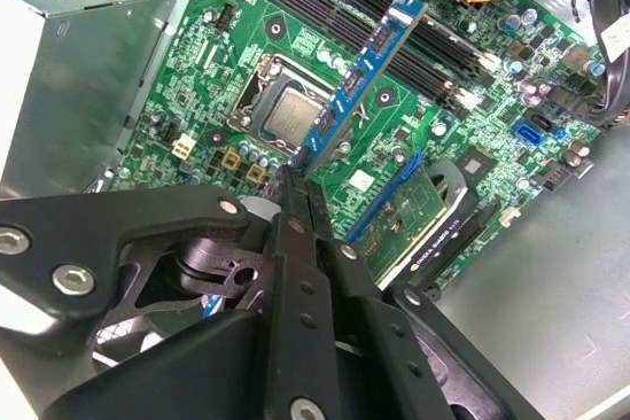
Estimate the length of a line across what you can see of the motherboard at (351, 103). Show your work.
Actual size ≈ 24.9 cm
Endpoints: (174, 38), (565, 182)
Size in pixels = sqrt((565 - 174)^2 + (182 - 38)^2) = 417 px
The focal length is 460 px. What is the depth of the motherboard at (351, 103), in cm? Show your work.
Depth = focal length * actual size / size in pixels = 460 * 24.9 / 417 = 27.5 cm
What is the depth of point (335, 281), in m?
0.118
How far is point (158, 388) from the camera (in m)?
0.067
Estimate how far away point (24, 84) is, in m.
0.141
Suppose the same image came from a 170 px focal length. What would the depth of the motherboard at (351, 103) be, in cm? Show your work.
Depth = focal length * actual size / size in pixels = 170 * 24.9 / 417 = 10.2 cm
